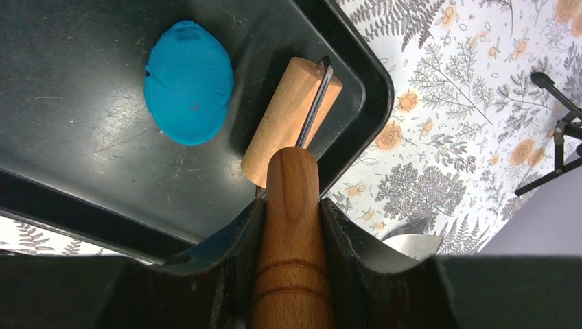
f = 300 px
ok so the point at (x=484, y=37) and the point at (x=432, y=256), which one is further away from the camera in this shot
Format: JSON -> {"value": "point at (x=484, y=37)"}
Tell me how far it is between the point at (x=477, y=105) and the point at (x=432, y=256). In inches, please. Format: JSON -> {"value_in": 14.3}
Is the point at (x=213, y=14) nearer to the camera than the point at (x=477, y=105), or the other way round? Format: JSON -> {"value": "point at (x=213, y=14)"}
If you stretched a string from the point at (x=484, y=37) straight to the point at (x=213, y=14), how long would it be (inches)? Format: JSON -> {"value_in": 10.3}
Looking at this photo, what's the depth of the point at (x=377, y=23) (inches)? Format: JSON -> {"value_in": 9.6}
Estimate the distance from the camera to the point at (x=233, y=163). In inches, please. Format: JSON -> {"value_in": 10.0}
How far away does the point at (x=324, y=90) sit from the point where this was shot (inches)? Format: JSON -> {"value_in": 7.2}
